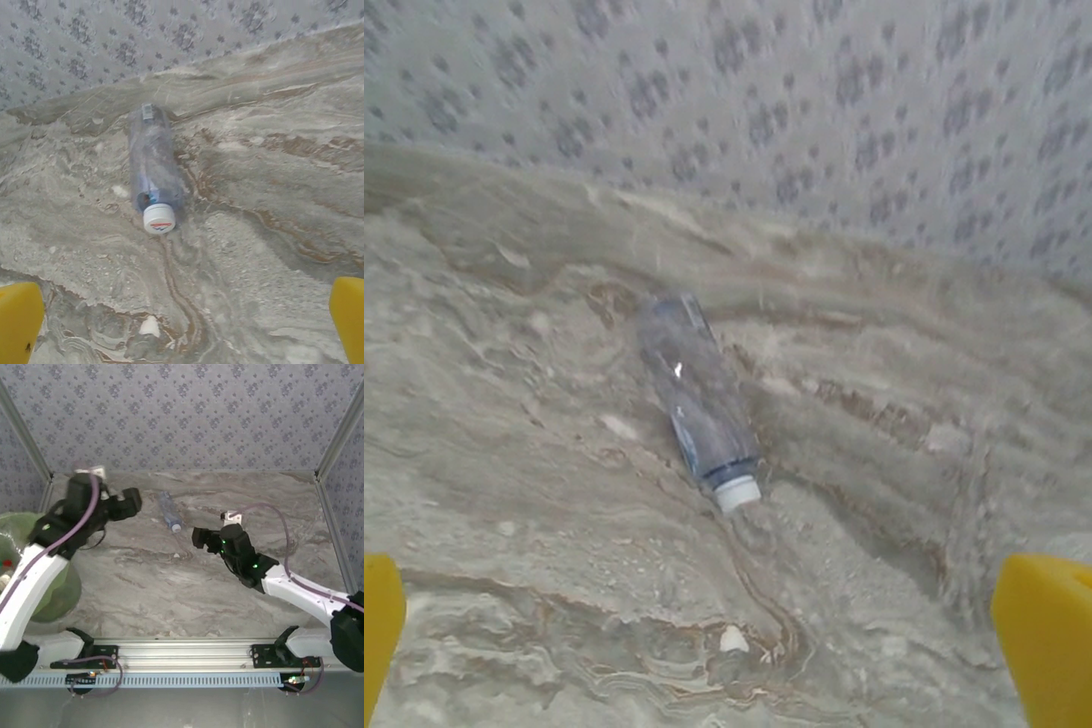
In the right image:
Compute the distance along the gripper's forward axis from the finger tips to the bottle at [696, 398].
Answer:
34.5 centimeters
